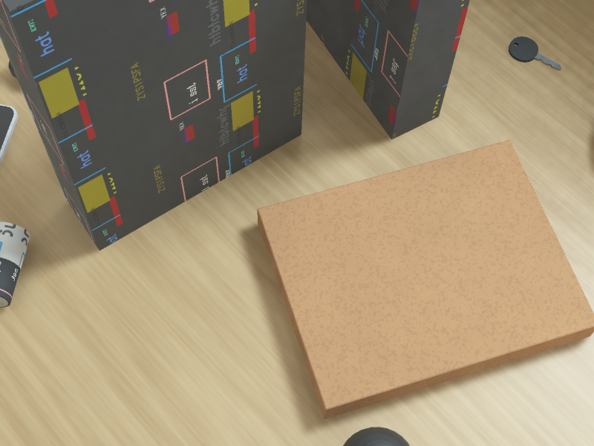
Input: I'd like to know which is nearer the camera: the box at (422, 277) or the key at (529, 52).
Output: The box
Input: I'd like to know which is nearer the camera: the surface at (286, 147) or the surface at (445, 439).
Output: The surface at (445, 439)
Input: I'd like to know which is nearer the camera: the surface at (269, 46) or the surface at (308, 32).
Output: The surface at (269, 46)
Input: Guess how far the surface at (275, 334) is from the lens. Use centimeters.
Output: 78.2 cm
